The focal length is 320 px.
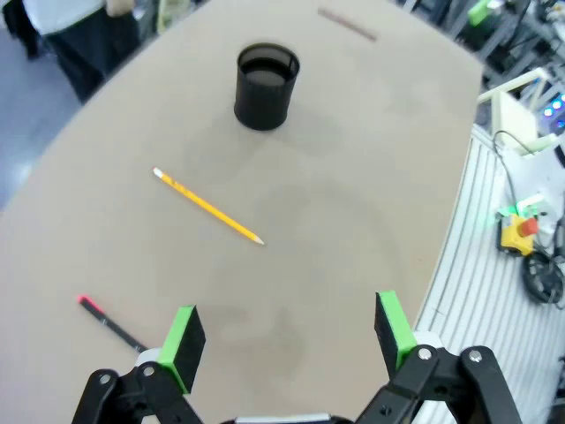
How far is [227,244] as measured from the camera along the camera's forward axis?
405 millimetres

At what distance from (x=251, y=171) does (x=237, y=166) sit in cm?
2.1

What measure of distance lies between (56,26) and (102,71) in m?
0.30

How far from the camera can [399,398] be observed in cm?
7.5

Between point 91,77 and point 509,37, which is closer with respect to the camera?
point 91,77

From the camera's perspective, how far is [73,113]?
55.87 inches

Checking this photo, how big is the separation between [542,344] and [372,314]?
0.59 m

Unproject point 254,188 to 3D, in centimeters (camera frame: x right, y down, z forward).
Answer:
(-4.0, -4.3, 43.5)

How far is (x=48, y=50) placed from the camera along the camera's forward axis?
1516 millimetres

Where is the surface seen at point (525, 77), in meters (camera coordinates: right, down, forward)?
(0.911, -0.538, 0.874)

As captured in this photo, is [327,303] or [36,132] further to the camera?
[36,132]

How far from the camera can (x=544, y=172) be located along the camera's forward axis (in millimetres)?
568

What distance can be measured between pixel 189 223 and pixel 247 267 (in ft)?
0.31

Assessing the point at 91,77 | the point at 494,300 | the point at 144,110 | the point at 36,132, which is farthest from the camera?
the point at 36,132

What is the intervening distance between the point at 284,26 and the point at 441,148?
37.9 centimetres

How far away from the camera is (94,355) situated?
32.9 centimetres

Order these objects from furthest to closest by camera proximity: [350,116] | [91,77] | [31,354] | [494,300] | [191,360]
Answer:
1. [91,77]
2. [494,300]
3. [350,116]
4. [31,354]
5. [191,360]

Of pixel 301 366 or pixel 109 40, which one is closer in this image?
pixel 301 366

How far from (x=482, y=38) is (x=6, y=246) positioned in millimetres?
2867

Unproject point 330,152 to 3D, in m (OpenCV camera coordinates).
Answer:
(0.070, -0.102, 0.473)

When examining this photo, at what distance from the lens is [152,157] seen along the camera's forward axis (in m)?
0.42

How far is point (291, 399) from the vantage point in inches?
13.90

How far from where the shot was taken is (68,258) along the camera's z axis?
1.182ft
